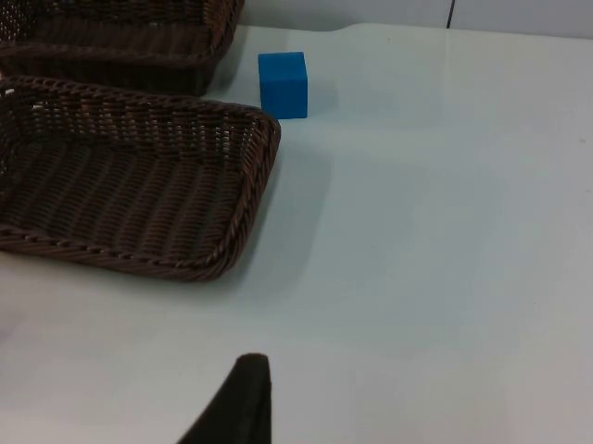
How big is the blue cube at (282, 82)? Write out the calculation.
Physical size ≈ 6.7 cm
Endpoints: (281, 53), (285, 118)
Size in the image = √((285 - 281)² + (118 - 53)²) = 65 px
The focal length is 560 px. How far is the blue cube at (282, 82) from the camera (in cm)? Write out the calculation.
Distance from the camera = focal length × physical size / size in the image = 560 × 6.7 / 65 = 57.7 cm
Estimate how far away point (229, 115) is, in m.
0.513
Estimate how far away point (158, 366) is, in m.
0.419
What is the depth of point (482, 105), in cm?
61.9
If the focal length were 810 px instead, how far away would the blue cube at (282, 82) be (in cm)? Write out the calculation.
Distance from the camera = focal length × physical size / size in the image = 810 × 6.7 / 65 = 83.5 cm
